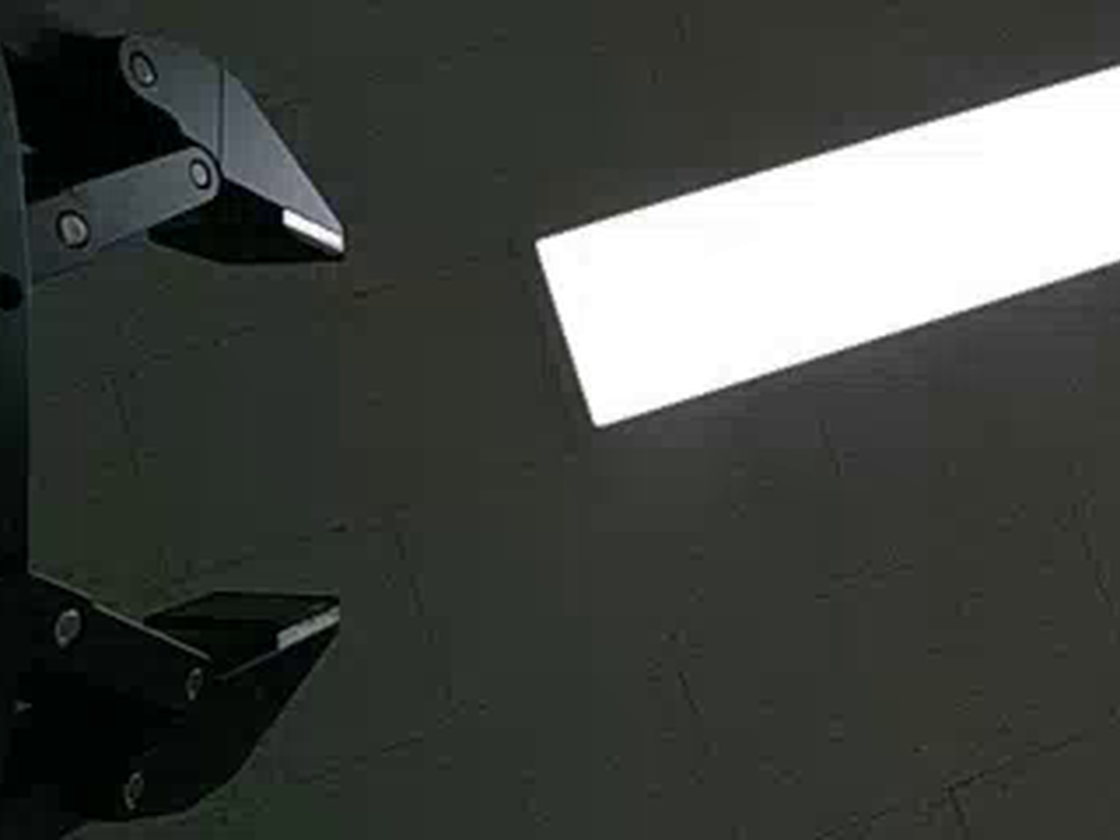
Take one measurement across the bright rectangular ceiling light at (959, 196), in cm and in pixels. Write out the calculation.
Physical size ~ 26.6 cm
Edge pixels: (936, 123), (991, 297)
Size in pixels = sqrt((991 - 936)**2 + (297 - 123)**2) = 182 px
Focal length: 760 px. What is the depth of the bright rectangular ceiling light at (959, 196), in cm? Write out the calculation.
Depth = focal length * physical size / size in pixels = 760 * 26.6 / 182 = 111.1 cm
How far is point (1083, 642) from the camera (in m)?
1.033
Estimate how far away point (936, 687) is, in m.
1.017
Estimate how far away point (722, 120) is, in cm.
107.1
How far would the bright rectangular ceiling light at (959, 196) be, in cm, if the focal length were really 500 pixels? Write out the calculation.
Depth = focal length * physical size / size in pixels = 500 * 26.6 / 182 = 73.1 cm
